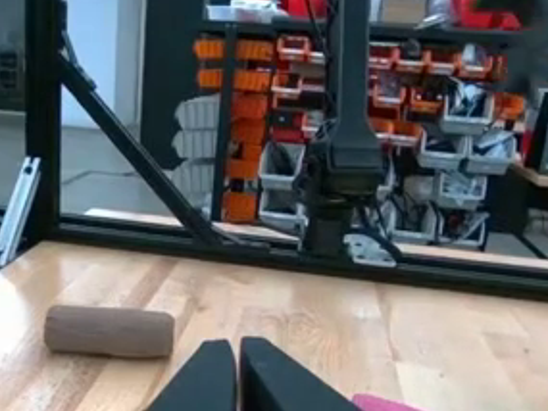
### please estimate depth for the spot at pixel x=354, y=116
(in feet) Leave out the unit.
2.4

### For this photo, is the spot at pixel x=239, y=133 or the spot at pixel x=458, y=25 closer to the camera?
spot at pixel x=458, y=25

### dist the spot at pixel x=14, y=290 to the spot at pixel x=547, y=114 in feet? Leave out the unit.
6.6

